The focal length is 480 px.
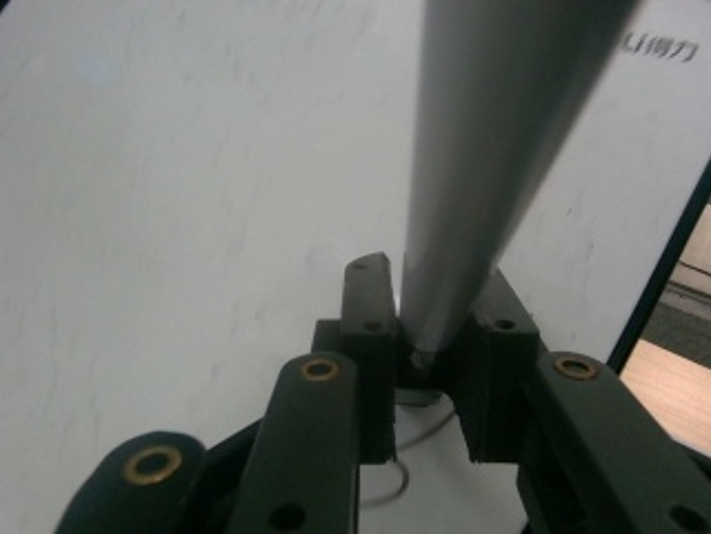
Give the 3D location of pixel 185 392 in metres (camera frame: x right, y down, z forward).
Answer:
(-0.050, 0.037, 0.144)

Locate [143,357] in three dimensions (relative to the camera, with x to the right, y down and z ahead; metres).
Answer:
(-0.068, 0.029, 0.157)

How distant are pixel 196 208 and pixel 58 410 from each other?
3.23 inches

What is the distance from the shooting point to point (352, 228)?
0.458ft

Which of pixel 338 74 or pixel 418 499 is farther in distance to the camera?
pixel 338 74

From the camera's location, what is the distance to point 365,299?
0.088 metres

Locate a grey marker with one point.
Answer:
(483, 167)

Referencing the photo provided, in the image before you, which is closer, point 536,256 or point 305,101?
point 536,256

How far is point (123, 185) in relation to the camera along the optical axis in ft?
0.636

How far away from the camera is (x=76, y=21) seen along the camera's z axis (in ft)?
0.867

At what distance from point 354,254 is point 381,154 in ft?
0.107

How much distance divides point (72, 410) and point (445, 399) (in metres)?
0.133

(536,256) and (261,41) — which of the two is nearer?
(536,256)

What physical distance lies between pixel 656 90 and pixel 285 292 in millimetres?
111

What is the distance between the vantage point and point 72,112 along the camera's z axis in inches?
9.13

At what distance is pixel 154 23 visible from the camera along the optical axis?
0.229 m

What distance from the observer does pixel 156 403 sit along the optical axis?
0.484 ft

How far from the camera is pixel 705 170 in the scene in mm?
105
